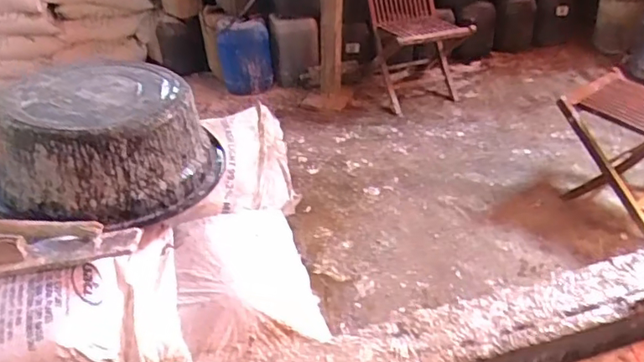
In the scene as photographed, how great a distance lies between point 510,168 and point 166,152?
1556mm

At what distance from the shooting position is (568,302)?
4.611 ft

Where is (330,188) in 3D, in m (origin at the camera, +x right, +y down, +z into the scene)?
(0.040, 0.035, 2.451)

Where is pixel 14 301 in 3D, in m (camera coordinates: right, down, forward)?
(-0.691, 0.271, 1.295)

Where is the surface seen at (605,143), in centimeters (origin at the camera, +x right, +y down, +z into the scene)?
(122.5, -16.1, 236.3)

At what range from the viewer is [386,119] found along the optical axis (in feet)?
9.351

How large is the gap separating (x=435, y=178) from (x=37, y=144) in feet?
5.244

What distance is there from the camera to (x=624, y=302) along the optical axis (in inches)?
54.95

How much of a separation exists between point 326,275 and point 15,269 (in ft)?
3.333

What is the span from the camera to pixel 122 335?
4.353 ft

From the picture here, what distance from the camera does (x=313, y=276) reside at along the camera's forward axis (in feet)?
6.601

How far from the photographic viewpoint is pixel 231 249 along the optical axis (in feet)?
5.641

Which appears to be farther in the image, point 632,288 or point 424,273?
point 424,273

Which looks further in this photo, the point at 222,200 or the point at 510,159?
the point at 510,159

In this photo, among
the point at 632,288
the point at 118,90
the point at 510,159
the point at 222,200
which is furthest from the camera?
the point at 510,159

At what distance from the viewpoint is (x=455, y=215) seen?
2259 millimetres

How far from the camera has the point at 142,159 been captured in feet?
4.857

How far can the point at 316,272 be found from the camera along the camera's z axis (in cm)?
203.9

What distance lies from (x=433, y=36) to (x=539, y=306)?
149.8cm

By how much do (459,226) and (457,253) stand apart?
17.5cm

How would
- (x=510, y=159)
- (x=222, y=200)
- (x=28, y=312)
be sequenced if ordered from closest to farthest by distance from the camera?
(x=28, y=312) → (x=222, y=200) → (x=510, y=159)

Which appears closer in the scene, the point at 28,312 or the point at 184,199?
the point at 28,312

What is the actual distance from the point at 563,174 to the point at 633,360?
3.405ft
